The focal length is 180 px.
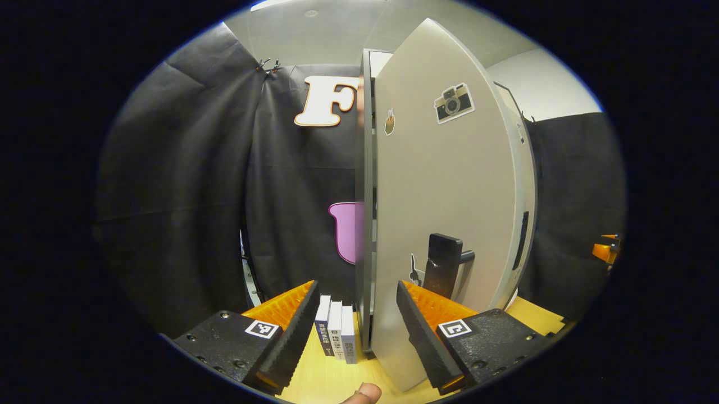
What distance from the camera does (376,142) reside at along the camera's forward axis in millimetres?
308

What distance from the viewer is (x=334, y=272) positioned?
0.70m

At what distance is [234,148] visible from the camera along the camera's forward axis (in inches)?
18.51

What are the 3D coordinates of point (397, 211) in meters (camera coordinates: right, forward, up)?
(0.056, 0.254, -0.012)

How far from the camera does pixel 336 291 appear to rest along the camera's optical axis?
70.9 centimetres

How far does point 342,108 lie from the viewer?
60.2cm

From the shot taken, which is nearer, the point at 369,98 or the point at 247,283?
the point at 369,98

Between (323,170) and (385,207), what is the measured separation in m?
0.43

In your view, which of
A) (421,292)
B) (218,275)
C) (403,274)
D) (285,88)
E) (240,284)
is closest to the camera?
(421,292)

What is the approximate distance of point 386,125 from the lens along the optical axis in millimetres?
274

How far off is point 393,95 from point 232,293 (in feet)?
2.54

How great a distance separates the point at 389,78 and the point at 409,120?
0.14 meters

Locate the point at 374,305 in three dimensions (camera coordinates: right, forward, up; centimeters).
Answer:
(3.5, 34.2, -25.6)

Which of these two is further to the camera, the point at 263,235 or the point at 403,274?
the point at 263,235

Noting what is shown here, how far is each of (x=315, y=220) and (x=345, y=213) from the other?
122 millimetres

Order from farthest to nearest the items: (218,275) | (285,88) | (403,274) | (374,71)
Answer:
1. (285,88)
2. (218,275)
3. (374,71)
4. (403,274)

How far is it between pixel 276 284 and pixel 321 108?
830mm

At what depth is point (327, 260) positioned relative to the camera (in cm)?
69.6

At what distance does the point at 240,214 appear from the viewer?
0.54 meters

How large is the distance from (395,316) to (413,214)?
208 mm

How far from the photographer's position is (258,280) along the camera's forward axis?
59.9cm

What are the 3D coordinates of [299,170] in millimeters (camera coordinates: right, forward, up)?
(-228, 647, 147)

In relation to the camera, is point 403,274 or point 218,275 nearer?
point 403,274
